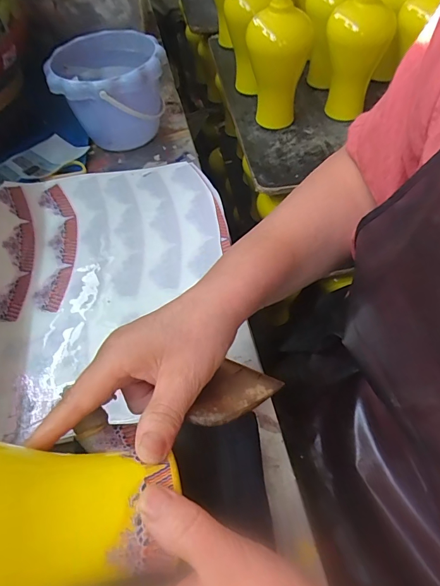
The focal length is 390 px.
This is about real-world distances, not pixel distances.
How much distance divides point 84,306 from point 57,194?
0.187 m

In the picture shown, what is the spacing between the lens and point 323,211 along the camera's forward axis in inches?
12.46

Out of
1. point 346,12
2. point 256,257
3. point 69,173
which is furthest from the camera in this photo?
point 346,12

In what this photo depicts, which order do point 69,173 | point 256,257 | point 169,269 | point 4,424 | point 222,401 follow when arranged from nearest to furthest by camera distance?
1. point 222,401
2. point 256,257
3. point 4,424
4. point 169,269
5. point 69,173

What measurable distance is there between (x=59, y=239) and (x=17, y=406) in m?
0.206

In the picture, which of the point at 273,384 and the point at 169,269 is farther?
the point at 169,269

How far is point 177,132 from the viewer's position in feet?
1.990

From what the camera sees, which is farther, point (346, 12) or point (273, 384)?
point (346, 12)

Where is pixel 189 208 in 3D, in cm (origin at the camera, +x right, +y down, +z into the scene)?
(-3.8, -10.6, 49.0)

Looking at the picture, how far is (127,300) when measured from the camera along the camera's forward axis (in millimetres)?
413

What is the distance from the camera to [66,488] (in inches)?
7.86

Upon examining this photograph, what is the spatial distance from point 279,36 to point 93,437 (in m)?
0.616

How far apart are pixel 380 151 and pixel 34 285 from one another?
0.369 m

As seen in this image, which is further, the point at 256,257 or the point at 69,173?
the point at 69,173

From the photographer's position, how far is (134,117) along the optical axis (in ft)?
1.682

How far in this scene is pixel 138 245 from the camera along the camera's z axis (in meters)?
0.463

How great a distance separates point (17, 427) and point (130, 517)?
7.73 inches

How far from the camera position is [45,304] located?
417 mm

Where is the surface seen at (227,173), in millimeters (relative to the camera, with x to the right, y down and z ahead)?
(20, -333, 1090)

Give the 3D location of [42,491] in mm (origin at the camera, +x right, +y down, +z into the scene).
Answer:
(-89, 99, 196)

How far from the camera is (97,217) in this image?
49.5 cm

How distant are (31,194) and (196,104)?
959 millimetres

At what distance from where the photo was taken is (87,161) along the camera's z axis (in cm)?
55.9
